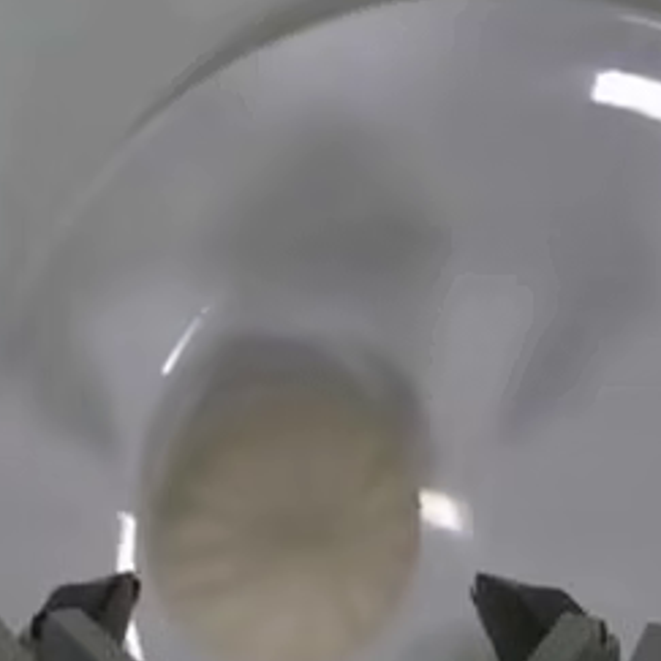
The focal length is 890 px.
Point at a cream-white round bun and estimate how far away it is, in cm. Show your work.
Pixel: (284, 507)
Endpoints: (148, 524), (417, 524)
Size in pixels = 417 - 148 = 269 px
Real size ~ 8.3 cm
Distance = focal length * real size / size in pixels = 890 * 8.3 / 269 = 27.5 cm
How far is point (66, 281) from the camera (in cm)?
25.5
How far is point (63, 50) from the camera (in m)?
0.27
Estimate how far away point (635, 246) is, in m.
0.27
